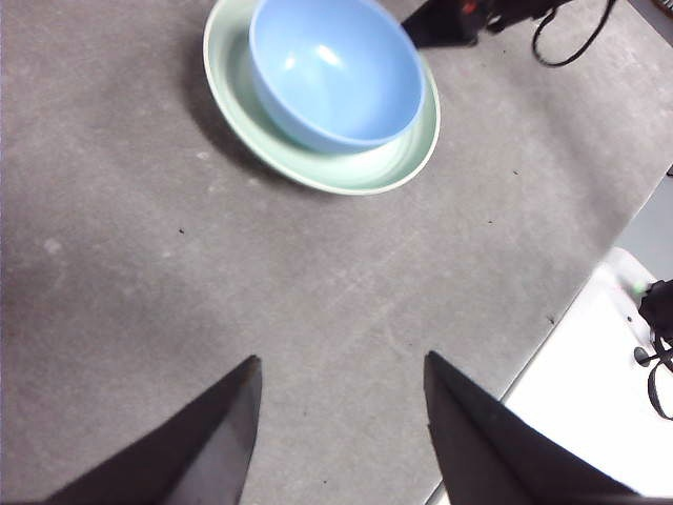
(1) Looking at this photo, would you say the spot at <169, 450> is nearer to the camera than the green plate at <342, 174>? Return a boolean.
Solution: true
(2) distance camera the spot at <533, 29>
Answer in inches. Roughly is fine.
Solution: Roughly 25 inches from the viewpoint.
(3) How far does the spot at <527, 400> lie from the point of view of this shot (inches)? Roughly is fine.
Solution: 16 inches or so.
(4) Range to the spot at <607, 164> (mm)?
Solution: 579 millimeters.
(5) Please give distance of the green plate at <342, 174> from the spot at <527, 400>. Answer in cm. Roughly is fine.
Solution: It comes to 25 centimeters.
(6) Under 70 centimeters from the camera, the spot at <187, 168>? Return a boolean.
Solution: true
